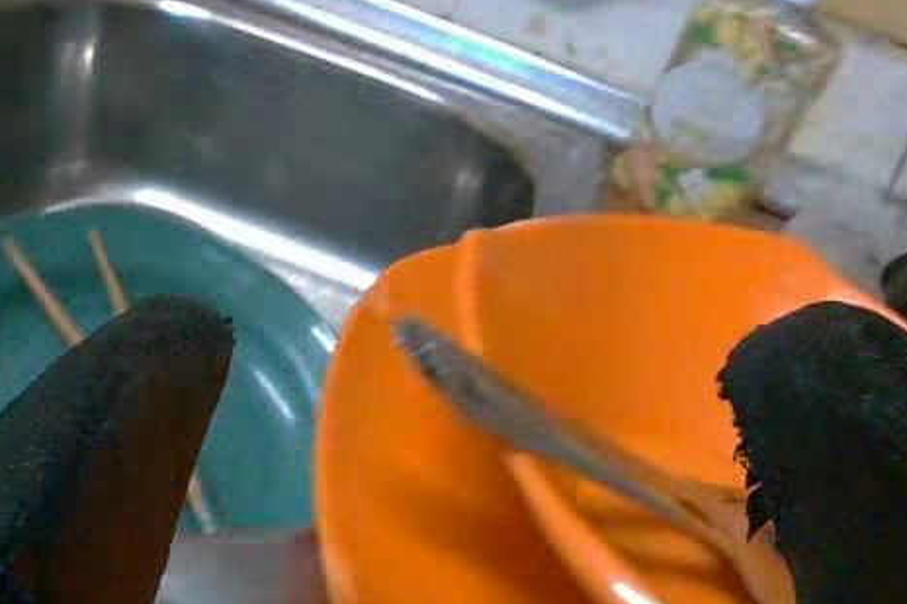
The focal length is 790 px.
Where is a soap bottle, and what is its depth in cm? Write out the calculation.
Pixel: (753, 61)
Edge pixels: (691, 20), (820, 93)
Size in the image = sqrt((820 - 691)^2 + (93 - 20)^2) = 148 px
Actual size ≈ 7.8 cm
Depth = focal length * actual size / size in the image = 790 * 7.8 / 148 = 41.6 cm
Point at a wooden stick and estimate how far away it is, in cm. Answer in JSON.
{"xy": [110, 276], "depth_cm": 39.2}
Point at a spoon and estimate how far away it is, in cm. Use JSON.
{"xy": [708, 511], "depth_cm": 21.7}
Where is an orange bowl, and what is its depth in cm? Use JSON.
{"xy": [612, 315], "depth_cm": 25.0}
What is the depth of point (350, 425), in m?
0.209
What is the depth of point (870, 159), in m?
0.538
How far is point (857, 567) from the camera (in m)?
0.074
